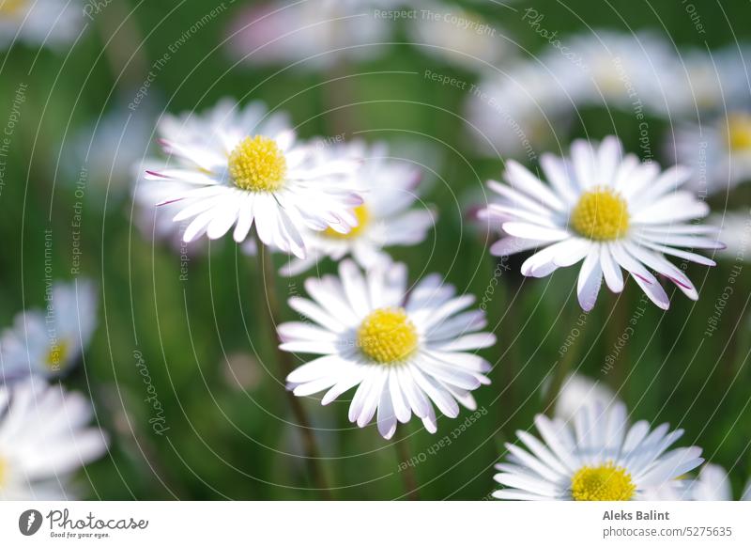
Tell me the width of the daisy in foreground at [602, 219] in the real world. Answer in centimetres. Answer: 2.4 cm or so.
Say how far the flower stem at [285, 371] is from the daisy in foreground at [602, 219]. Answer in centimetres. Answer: Just about 3.6 cm.
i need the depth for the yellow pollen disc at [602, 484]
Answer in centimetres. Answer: Looks like 11.5 cm.
